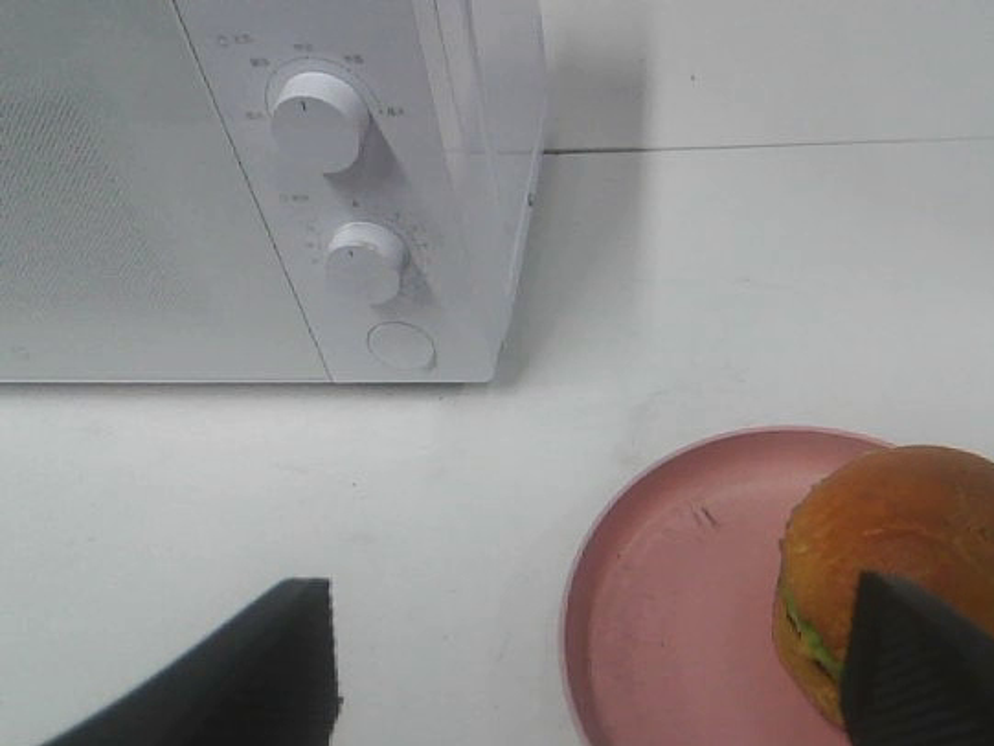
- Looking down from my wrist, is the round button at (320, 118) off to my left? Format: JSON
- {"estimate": true}
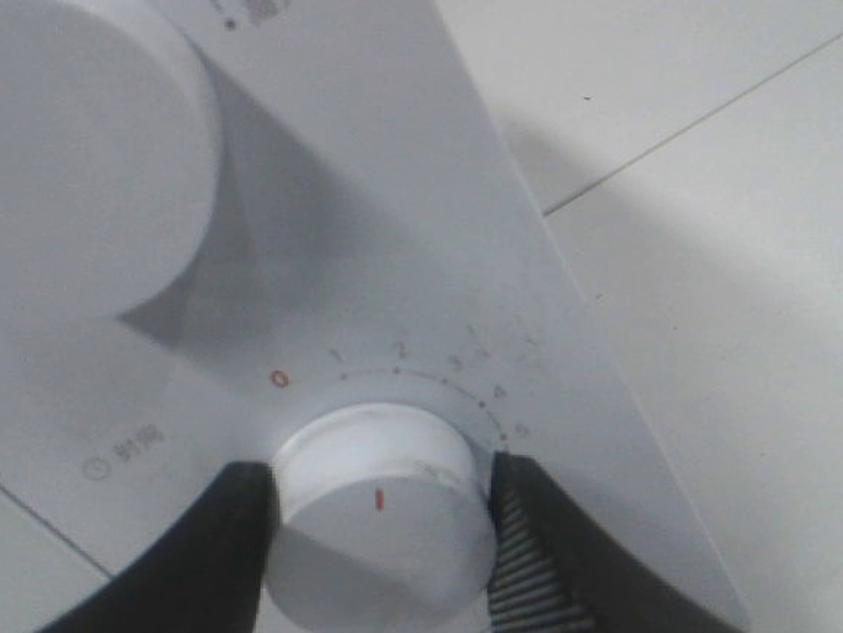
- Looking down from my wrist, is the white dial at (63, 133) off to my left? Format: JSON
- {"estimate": true}
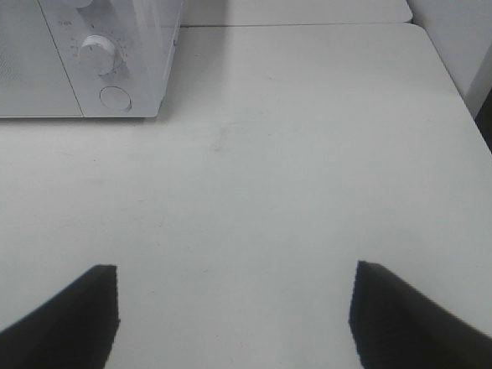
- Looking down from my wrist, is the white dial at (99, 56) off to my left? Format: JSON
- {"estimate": true}
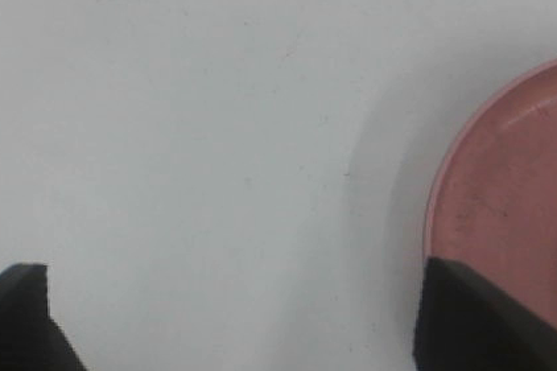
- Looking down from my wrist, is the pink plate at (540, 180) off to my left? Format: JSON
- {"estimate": false}
